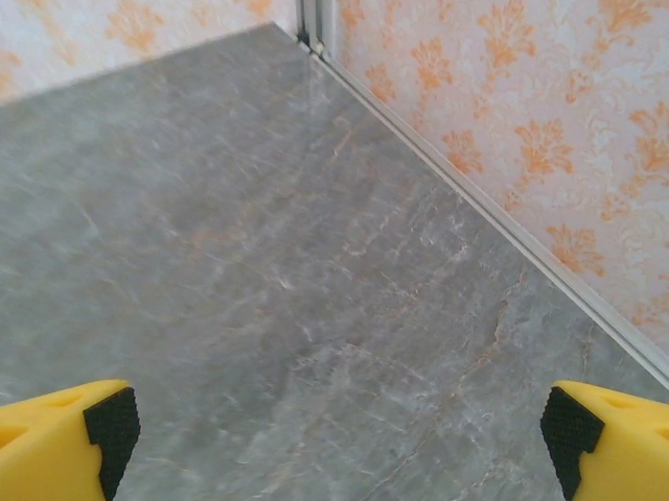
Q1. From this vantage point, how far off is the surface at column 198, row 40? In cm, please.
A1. 47.0 centimetres

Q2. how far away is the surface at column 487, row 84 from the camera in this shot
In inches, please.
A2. 13.8 inches

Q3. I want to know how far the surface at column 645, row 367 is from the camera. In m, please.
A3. 0.265 metres

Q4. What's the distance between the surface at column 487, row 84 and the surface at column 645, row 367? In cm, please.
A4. 24.7 centimetres

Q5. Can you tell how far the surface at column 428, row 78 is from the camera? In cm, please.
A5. 40.9 centimetres

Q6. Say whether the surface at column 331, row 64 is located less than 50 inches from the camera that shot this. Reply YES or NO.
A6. YES

